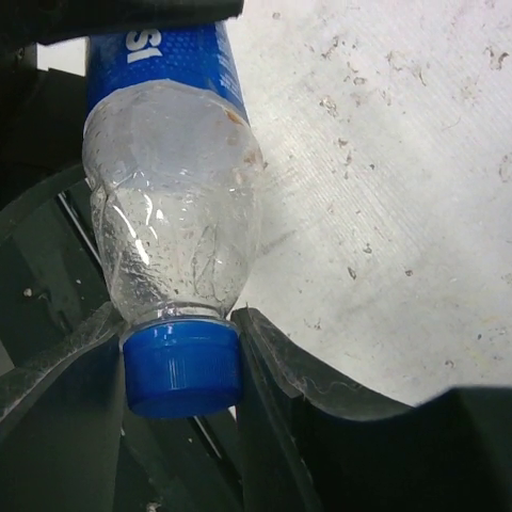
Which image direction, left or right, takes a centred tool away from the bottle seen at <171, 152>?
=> right
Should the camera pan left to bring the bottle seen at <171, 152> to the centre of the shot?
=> yes
